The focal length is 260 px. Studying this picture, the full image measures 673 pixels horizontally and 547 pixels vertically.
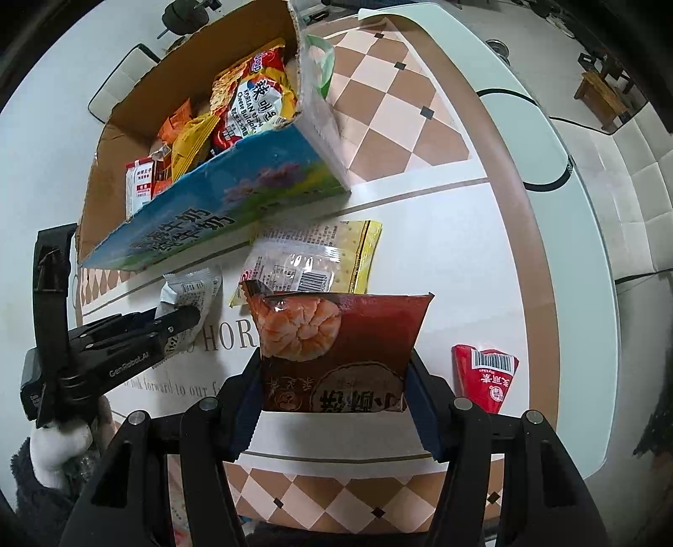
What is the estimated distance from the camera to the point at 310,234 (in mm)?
175

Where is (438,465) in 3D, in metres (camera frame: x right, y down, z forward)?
(0.082, 0.142, 0.156)

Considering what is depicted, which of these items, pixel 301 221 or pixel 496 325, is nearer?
pixel 496 325

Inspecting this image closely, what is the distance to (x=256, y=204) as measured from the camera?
0.582ft

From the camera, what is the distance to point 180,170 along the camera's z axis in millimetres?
199

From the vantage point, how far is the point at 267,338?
9.2cm

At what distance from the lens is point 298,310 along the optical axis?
91 mm

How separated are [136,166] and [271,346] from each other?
30.0cm

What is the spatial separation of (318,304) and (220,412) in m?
0.050

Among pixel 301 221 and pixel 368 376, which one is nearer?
pixel 368 376

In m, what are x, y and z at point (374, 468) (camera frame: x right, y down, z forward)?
(0.033, 0.149, 0.171)

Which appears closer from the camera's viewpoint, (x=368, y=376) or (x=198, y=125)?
(x=368, y=376)

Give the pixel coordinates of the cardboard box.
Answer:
(126, 126)

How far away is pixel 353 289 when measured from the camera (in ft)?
0.541

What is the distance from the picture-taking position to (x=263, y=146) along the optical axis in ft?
0.360

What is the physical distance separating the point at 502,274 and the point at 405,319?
4.34 inches

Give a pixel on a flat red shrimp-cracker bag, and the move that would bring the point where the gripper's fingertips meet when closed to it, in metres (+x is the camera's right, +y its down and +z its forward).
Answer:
[337, 349], offset (0.000, -0.013, -0.036)

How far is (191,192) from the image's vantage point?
12.9 centimetres

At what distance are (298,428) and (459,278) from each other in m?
0.172
